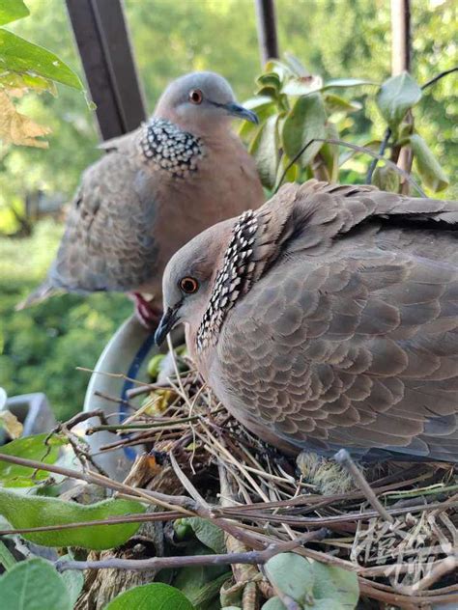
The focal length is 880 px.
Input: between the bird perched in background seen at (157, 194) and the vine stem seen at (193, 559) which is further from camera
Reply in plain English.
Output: That's the bird perched in background.
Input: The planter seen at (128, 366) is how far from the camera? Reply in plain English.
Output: It's about 759 millimetres away.
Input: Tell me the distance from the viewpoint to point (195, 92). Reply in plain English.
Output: Estimated at 746 millimetres.
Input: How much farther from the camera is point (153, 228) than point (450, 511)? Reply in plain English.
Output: It's 228 millimetres deeper.
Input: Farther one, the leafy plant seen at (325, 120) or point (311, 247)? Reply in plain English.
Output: That would be the leafy plant seen at (325, 120).
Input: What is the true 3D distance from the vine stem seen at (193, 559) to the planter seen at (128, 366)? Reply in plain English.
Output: It's about 300 millimetres.
